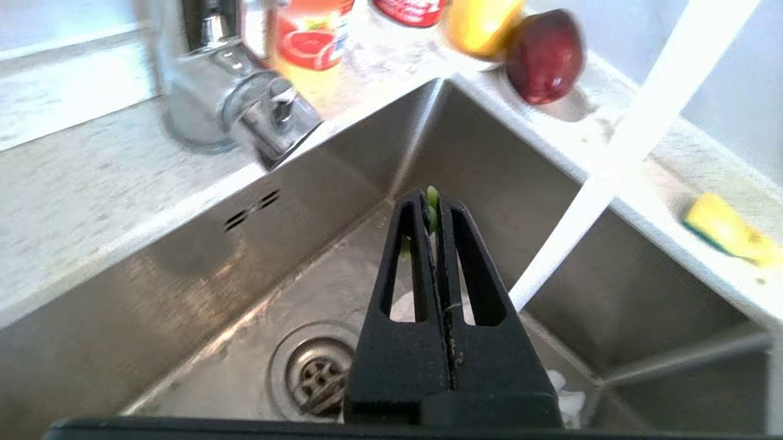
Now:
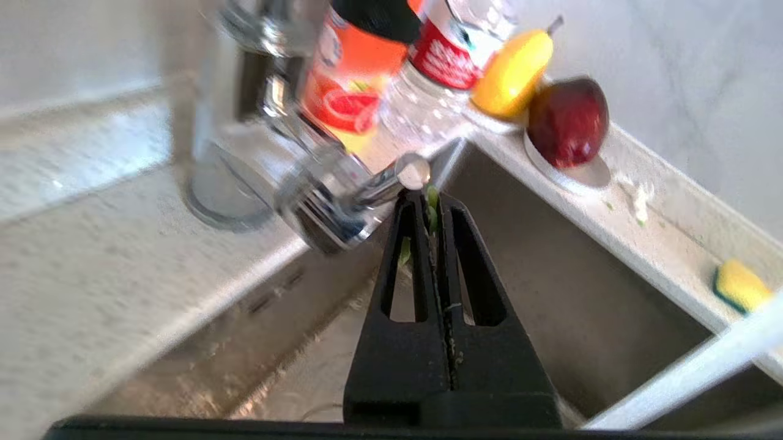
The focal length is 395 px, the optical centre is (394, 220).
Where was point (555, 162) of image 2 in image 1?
[529, 99]
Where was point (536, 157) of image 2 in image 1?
[512, 94]
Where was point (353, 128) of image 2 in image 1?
[313, 65]
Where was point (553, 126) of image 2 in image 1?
[526, 63]
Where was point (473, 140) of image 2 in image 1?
[451, 80]
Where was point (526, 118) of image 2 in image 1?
[503, 54]
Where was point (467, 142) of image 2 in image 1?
[445, 81]
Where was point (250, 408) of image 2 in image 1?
[252, 319]
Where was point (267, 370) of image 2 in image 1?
[267, 287]
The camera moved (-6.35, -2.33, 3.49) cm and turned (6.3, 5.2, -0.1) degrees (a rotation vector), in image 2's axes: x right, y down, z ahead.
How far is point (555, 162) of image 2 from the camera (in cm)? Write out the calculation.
In image 1: (529, 99)
Lens distortion: small
Without the rotation = (529, 99) rotated by (-6.3, -5.2, 0.1) degrees = (487, 148)
Shift in x = 487 - 555 = -68 px
Pixels from centre = 487 - 394 = 93 px
Depth = (focal length * move right - pixels from centre * move ahead) / shift = (395 * (-6.35) - 93 * 3.49) / (-68) = (-2508.25 - 324.57) / (-68) = -2832.82 / (-68) = 41.7 cm
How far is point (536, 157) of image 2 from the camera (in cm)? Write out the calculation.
In image 1: (512, 94)
Lens distortion: small
Without the rotation = (512, 94) rotated by (-6.3, -5.2, 0.1) degrees = (471, 143)
Shift in x = 471 - 536 = -65 px
Pixels from centre = 471 - 394 = 77 px
Depth = (focal length * move right - pixels from centre * move ahead) / shift = (395 * (-6.35) - 77 * 3.49) / (-65) = (-2508.25 - 268.73) / (-65) = -2776.98 / (-65) = 42.7 cm
